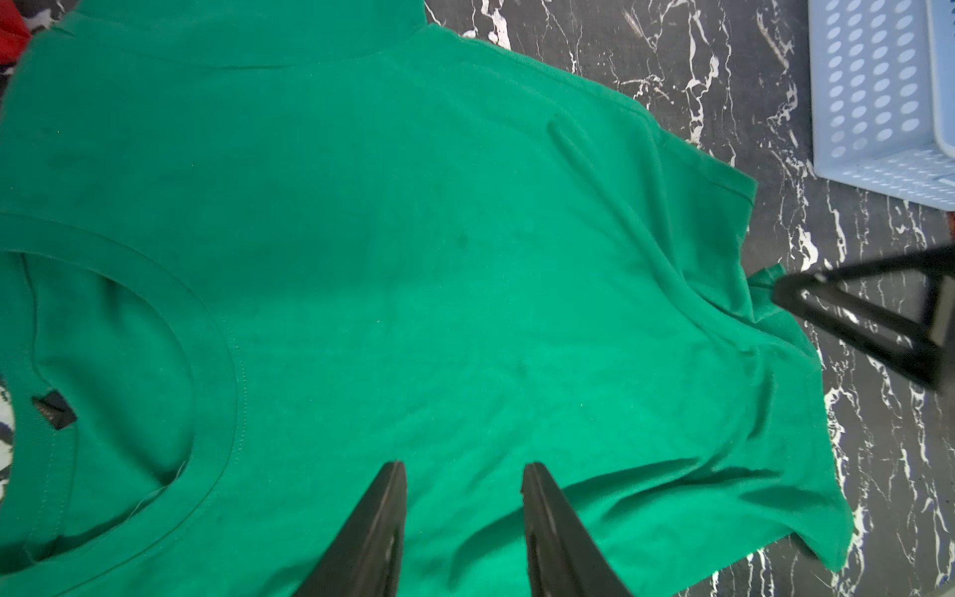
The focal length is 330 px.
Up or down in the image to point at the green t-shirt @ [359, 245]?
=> Up.
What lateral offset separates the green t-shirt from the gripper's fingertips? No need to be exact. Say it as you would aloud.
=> Seven centimetres left.
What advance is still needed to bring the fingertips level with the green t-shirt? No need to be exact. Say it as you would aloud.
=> Fourteen centimetres.
